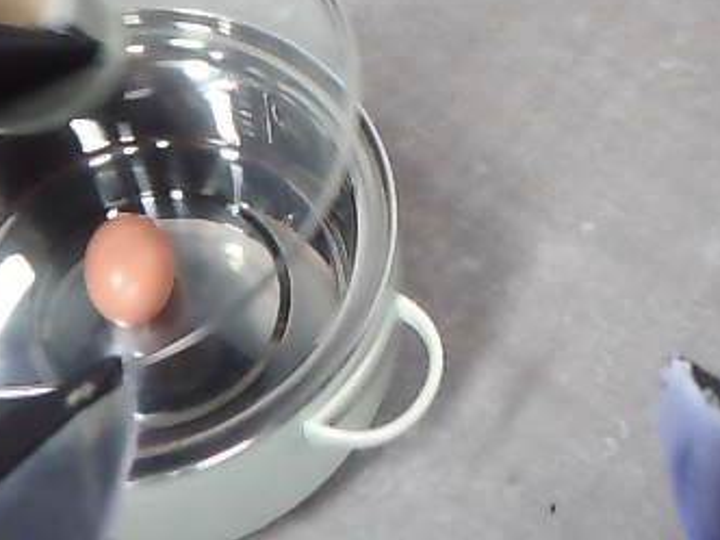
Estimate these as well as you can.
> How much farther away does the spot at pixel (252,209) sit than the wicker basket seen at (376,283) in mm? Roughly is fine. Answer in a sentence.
No wicker basket in view, so I can't say.
> Estimate the distance that separates the spot at pixel (669,83) and the brown egg seen at (133,272). Answer in mm. Roughly is fine. Tell me briefly.
About 365 millimeters, straight-line.
> Tell me the distance from the camera to the spot at pixel (562,126). Answer in mm. Roughly is fine. Answer in a sentence.
Its depth is about 607 millimeters.
